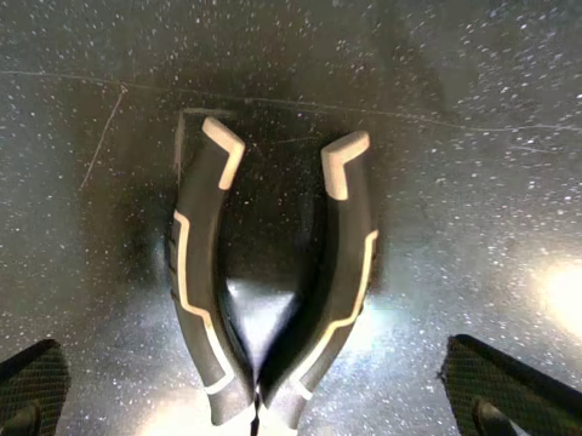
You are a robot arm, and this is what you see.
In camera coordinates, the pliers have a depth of 4.5 in.
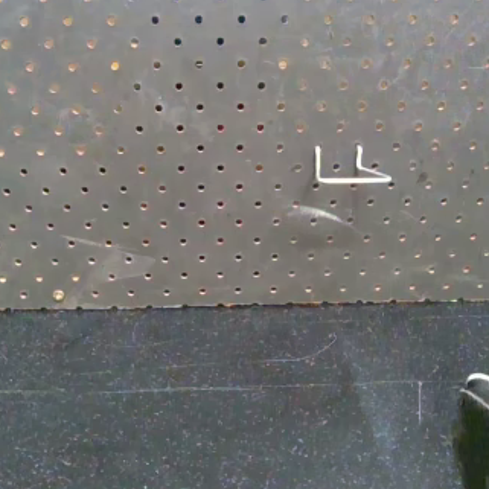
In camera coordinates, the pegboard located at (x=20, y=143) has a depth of 12.7 in.
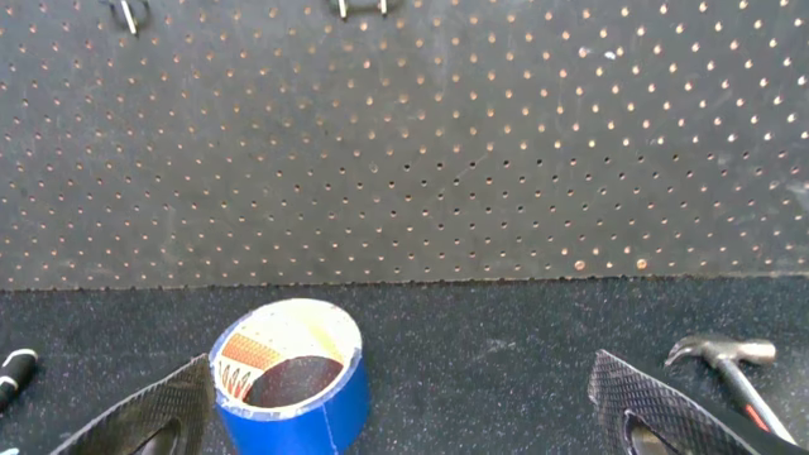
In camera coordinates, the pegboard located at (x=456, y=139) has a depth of 12.5 in.
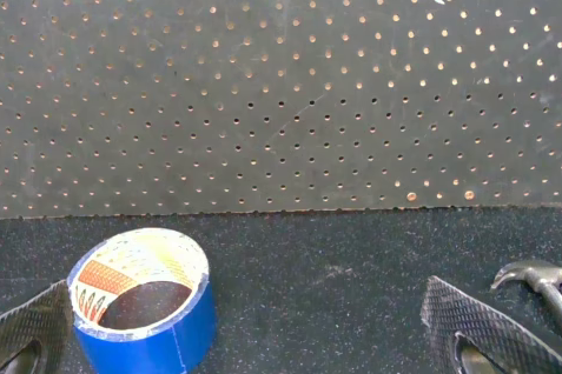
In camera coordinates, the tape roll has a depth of 8.5 in.
